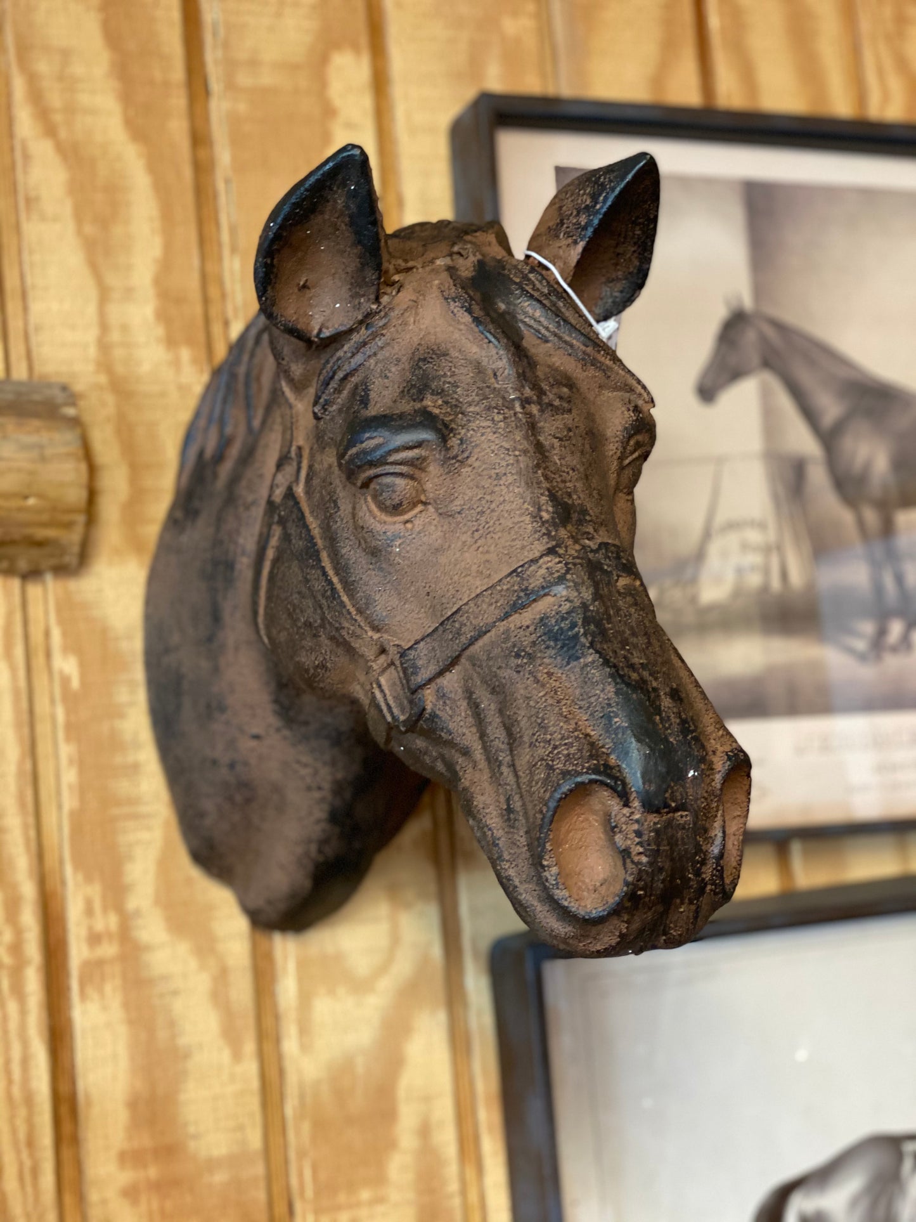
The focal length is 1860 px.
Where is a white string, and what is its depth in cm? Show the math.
Pixel: (599, 328)
Opposite edges: (532, 250), (616, 351)
Span in pixels = √((616 − 532)² + (351 − 250)²) = 131 px
Physical span ≈ 6.6 cm
Distance from the camera = focal length × physical span ÷ span in pixels = 1860 × 6.6 ÷ 131 = 93.7 cm
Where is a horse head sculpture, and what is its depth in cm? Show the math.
Pixel: (433, 579)
Opposite edges: (361, 151), (549, 940)
Span in pixels = √((549 − 361)² + (940 − 151)²) = 811 px
Physical span ≈ 36.5 cm
Distance from the camera = focal length × physical span ÷ span in pixels = 1860 × 36.5 ÷ 811 = 83.7 cm
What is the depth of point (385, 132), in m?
1.208
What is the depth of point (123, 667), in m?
1.109
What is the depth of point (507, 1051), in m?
1.129
